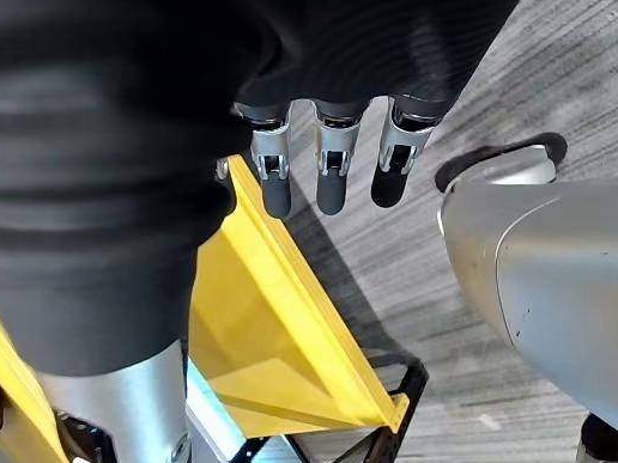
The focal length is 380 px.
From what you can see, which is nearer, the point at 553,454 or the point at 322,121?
the point at 322,121

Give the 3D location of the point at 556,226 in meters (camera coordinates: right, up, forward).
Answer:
(0.114, 0.002, 0.176)

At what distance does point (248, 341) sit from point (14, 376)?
0.431 meters

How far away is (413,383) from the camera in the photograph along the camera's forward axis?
0.713 m

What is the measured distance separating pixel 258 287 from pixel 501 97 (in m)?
0.464

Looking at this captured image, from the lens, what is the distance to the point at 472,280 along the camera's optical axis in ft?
0.760

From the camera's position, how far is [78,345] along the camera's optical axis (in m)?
0.059

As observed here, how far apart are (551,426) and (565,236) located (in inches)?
27.26

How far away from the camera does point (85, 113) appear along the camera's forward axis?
0.045m

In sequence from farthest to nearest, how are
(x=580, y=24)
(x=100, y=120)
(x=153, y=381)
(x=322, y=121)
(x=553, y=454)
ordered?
(x=553, y=454), (x=580, y=24), (x=322, y=121), (x=153, y=381), (x=100, y=120)

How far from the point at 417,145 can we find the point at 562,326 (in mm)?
102

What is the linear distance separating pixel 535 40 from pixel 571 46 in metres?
0.042

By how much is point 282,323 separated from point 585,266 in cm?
54.4

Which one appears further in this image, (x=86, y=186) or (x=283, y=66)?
(x=283, y=66)

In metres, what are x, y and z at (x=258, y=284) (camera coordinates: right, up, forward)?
(-0.087, -0.090, 0.638)

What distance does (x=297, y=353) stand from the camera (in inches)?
25.95

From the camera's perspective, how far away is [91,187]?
0.050 metres

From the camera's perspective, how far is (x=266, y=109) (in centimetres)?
13.3

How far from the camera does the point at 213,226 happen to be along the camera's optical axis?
0.218ft

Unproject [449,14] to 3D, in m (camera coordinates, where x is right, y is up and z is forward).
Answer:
(0.026, 0.039, 0.073)

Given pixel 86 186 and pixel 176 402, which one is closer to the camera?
pixel 86 186

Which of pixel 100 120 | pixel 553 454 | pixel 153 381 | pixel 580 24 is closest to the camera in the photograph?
pixel 100 120

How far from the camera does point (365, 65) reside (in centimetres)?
8.3
